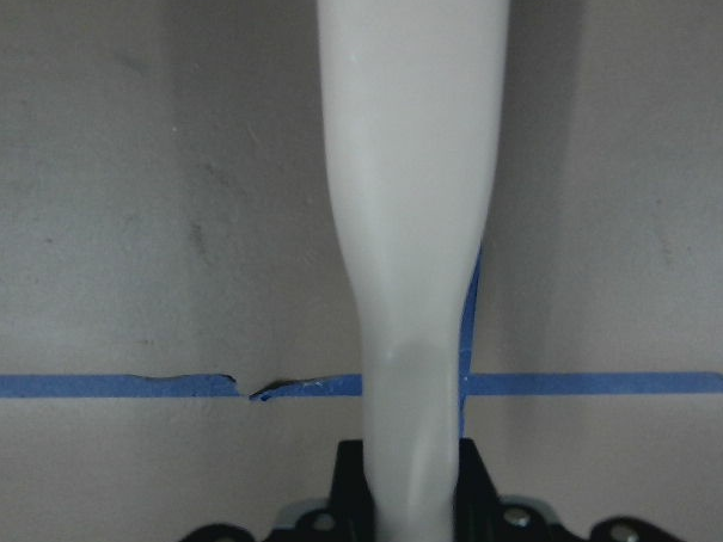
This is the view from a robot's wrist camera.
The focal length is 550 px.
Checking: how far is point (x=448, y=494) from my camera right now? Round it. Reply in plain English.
Point (x=448, y=494) appears at a camera distance of 14 centimeters.
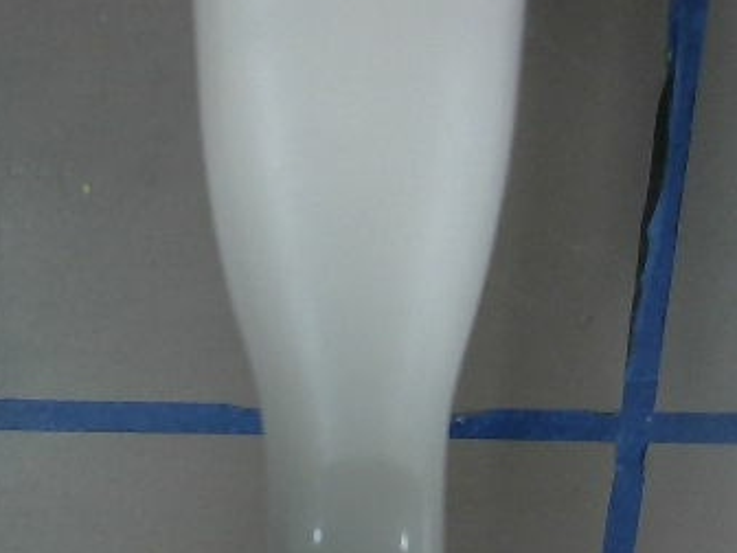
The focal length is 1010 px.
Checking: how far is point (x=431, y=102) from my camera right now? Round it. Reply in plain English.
Point (x=431, y=102) appears at a camera distance of 13 centimeters.
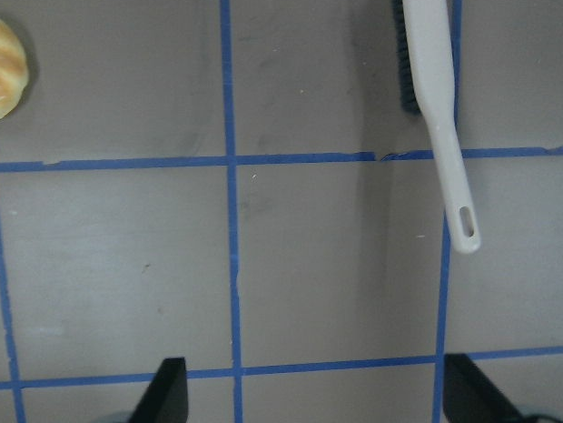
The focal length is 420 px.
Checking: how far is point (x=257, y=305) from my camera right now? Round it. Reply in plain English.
Point (x=257, y=305) appears at a camera distance of 47 centimeters.
